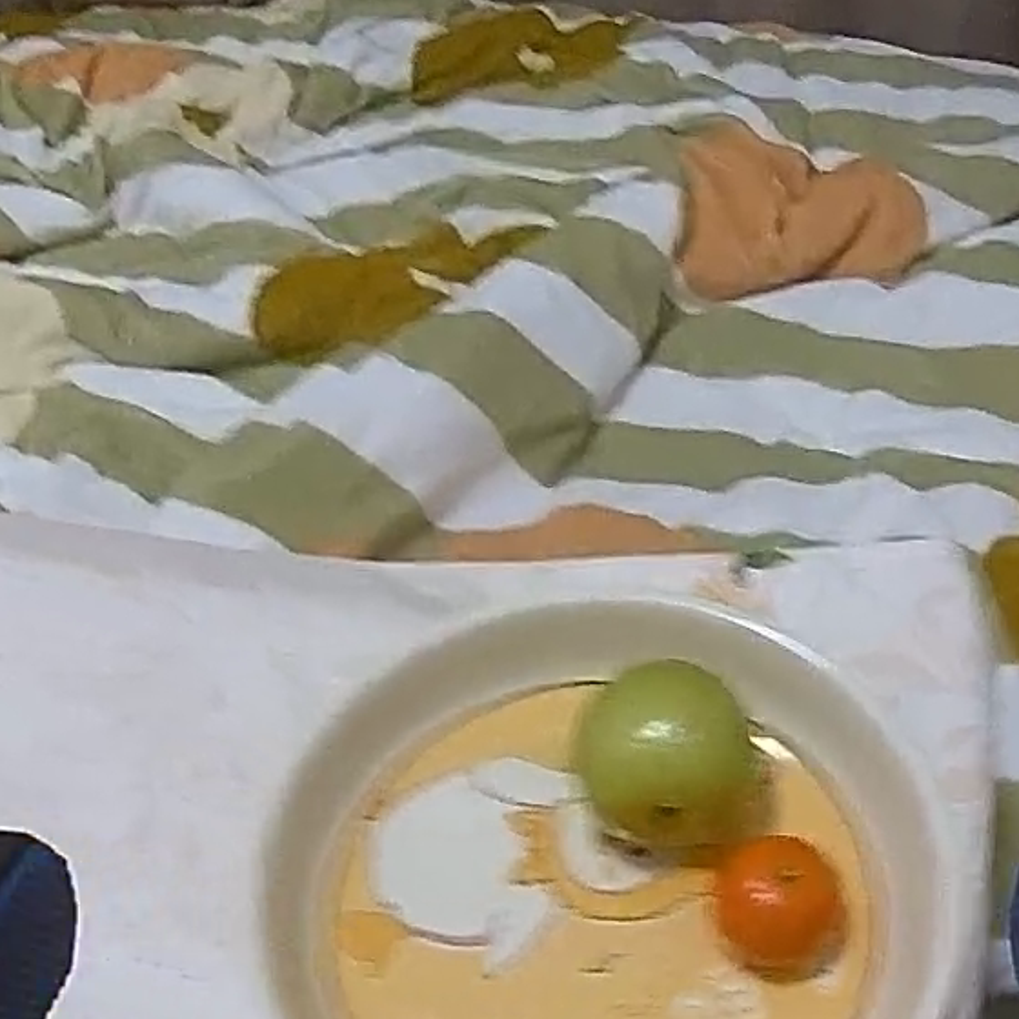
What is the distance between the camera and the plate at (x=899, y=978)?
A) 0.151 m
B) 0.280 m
B)

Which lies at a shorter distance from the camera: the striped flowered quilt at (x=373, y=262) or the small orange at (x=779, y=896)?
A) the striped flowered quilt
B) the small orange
B)

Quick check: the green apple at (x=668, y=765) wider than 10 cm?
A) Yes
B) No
B)

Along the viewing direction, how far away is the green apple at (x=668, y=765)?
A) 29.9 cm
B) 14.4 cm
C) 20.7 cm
A)

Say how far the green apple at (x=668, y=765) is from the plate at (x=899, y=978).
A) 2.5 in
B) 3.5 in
B)

